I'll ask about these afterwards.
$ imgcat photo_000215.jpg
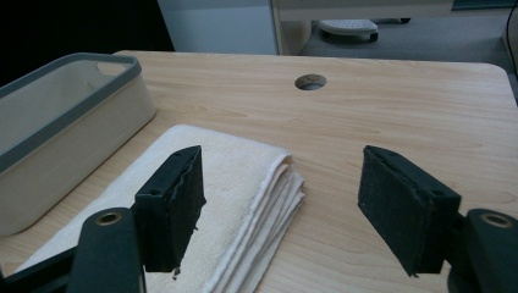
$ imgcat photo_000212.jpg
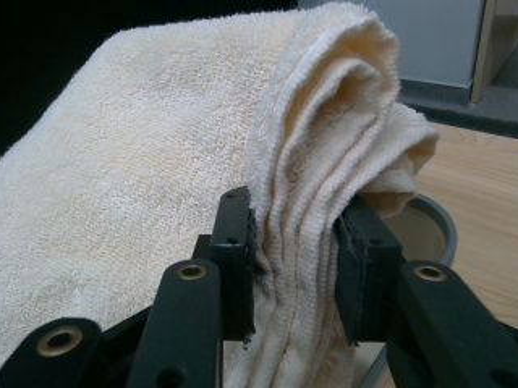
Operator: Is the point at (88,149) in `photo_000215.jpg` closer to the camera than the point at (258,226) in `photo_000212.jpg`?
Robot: No
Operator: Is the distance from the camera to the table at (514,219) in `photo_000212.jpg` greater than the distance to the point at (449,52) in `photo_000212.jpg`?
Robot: No
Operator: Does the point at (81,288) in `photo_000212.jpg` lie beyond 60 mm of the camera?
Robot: Yes
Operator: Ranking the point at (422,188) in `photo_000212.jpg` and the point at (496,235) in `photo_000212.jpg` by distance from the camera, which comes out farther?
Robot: The point at (422,188) in `photo_000212.jpg`
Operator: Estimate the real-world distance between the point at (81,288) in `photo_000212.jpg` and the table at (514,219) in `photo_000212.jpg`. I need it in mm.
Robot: 340 mm
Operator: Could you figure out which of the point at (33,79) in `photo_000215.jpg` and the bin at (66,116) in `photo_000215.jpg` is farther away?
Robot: The point at (33,79) in `photo_000215.jpg`
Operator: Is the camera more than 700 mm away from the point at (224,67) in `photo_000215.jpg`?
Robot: No
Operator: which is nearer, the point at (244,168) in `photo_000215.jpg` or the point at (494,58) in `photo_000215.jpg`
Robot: The point at (244,168) in `photo_000215.jpg`
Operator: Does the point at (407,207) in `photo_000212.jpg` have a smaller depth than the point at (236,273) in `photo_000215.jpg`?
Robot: No
